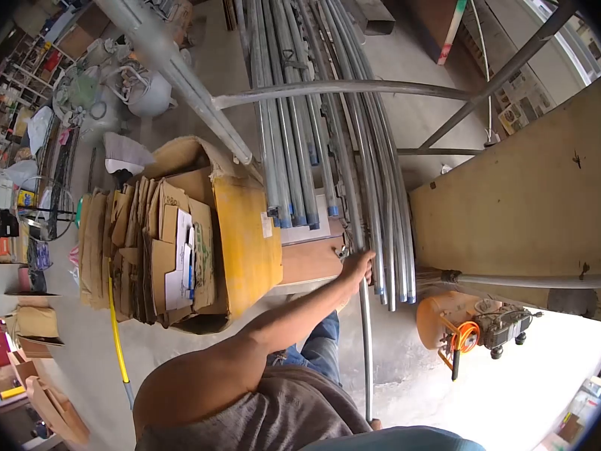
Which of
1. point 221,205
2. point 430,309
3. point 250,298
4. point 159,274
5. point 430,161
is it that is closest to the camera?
point 159,274

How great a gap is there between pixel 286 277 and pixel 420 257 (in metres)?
0.706

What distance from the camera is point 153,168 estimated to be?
2.281 ft

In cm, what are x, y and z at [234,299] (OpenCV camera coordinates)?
(-22.1, 25.0, 72.6)

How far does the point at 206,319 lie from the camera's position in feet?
3.235

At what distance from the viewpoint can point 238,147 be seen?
552 mm

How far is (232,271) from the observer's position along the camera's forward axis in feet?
2.437

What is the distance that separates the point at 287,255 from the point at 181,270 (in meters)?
0.701

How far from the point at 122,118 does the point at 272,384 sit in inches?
66.76

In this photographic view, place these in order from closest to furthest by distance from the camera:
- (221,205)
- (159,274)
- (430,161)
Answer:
(159,274) → (221,205) → (430,161)

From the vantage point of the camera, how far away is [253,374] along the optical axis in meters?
0.251

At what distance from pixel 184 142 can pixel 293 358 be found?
2.710 feet

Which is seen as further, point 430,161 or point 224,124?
point 430,161

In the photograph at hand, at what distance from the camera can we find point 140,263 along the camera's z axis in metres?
0.439

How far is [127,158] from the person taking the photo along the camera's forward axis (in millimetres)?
495

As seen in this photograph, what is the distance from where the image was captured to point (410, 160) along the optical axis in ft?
4.149

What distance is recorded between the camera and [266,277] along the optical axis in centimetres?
93.5

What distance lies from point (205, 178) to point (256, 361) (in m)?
0.698

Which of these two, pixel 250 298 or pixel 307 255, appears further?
pixel 307 255

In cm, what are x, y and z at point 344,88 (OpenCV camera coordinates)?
(8.0, -24.7, 35.8)

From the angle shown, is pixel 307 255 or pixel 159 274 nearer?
pixel 159 274

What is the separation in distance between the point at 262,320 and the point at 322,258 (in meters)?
0.756

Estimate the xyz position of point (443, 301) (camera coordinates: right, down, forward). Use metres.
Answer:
(0.788, 0.414, 1.041)
